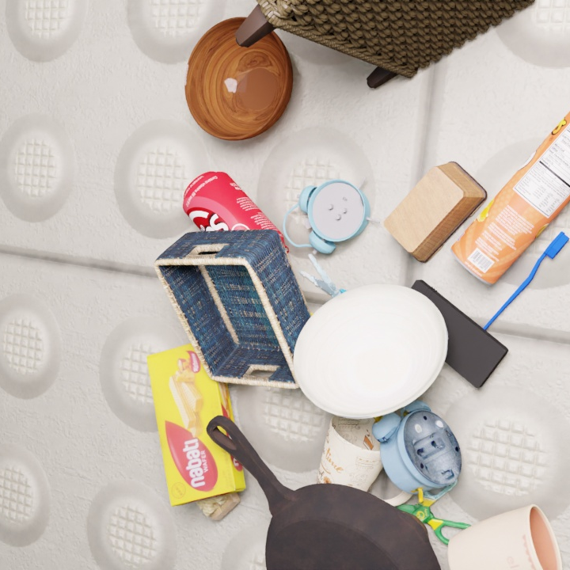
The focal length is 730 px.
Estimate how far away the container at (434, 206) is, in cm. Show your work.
Endpoints: (468, 172), (400, 244)
Real size ~ 11.2 cm
Size in the image = sqrt((468 - 400)**2 + (244 - 172)**2) = 99 px
Depth = focal length * real size / size in the image = 730 * 11.2 / 99 = 82.6 cm
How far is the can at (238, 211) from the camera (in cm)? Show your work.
Endpoints: (217, 171), (282, 241)
Real size ~ 12.1 cm
Size in the image = sqrt((282 - 217)**2 + (241 - 171)**2) = 96 px
Depth = focal length * real size / size in the image = 730 * 12.1 / 96 = 92.0 cm
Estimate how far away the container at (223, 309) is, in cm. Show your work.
Endpoints: (232, 230), (232, 383)
Real size ~ 18.3 cm
Size in the image = 383 - 230 = 153 px
Depth = focal length * real size / size in the image = 730 * 18.3 / 153 = 87.3 cm
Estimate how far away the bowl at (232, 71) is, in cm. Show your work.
Endpoints: (238, 17), (238, 140)
Real size ~ 15.4 cm
Size in the image = 140 - 17 = 123 px
Depth = focal length * real size / size in the image = 730 * 15.4 / 123 = 91.4 cm
